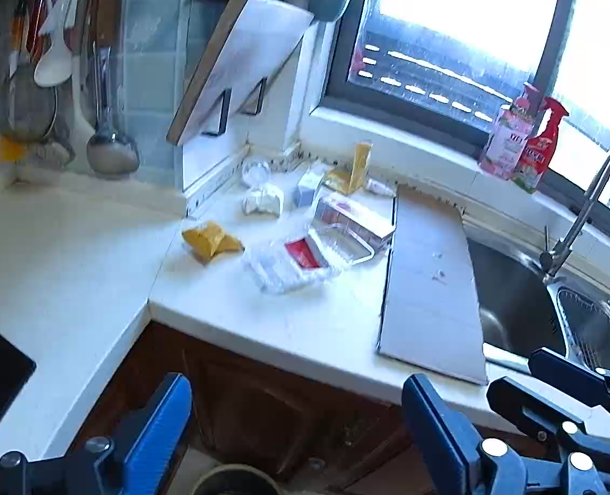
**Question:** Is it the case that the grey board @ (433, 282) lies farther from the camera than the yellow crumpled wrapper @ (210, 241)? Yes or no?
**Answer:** yes

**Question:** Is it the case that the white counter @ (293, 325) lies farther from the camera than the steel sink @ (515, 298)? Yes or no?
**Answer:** no

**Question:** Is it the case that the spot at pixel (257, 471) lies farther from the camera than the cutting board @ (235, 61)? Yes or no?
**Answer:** yes

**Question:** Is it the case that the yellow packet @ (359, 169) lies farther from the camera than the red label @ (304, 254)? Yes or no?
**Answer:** yes

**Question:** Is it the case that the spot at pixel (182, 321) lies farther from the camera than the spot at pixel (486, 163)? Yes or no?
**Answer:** no

